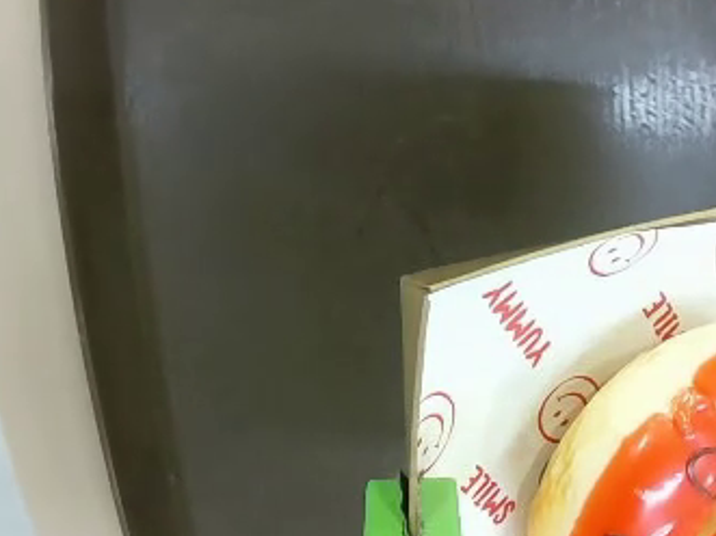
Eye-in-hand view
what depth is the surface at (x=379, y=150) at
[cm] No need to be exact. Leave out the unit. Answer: 30
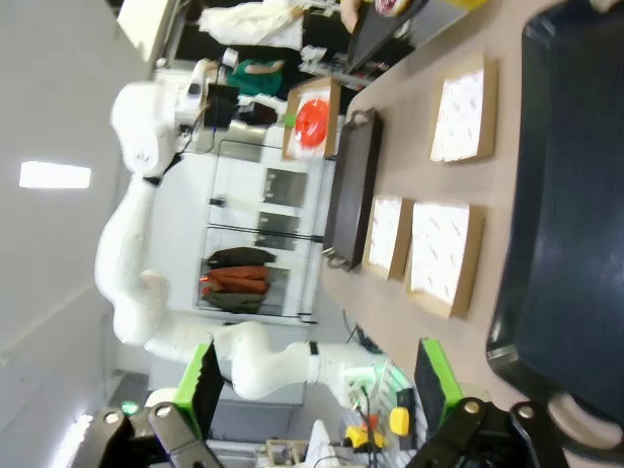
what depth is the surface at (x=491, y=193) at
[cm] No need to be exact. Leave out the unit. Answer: 42
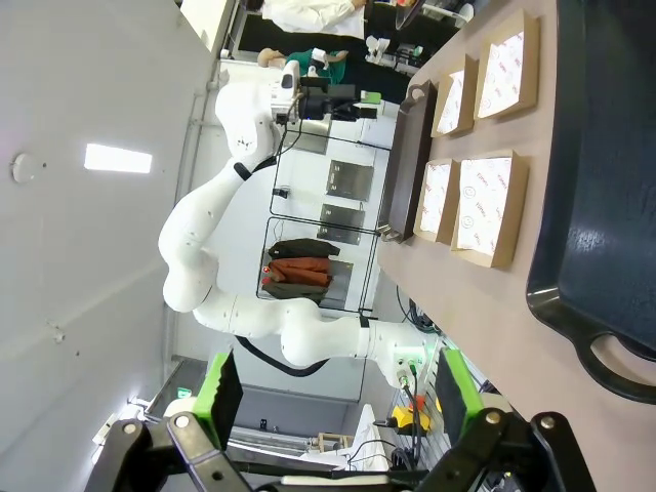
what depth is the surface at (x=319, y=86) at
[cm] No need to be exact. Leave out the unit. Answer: 70
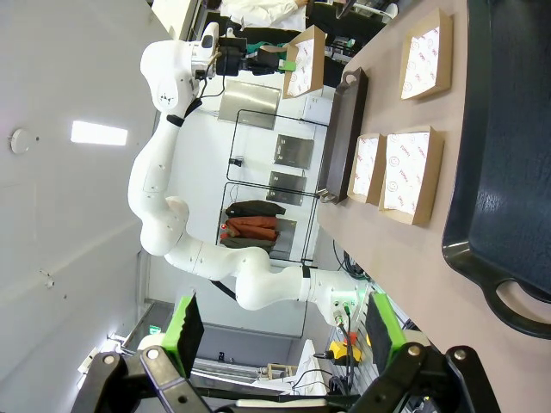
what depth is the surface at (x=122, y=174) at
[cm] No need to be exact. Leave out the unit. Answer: 322
